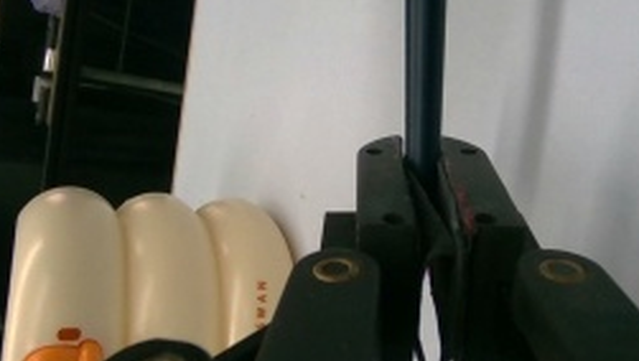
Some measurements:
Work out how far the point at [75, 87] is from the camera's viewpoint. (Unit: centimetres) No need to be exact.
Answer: 106 centimetres.
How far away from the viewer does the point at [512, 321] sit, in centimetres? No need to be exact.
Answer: 8 centimetres.
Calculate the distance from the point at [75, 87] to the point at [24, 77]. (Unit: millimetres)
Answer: 517 millimetres.
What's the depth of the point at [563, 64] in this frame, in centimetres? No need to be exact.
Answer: 12 centimetres.
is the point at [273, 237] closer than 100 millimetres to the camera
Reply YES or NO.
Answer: NO.
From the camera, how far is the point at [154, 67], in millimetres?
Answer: 1656 millimetres.
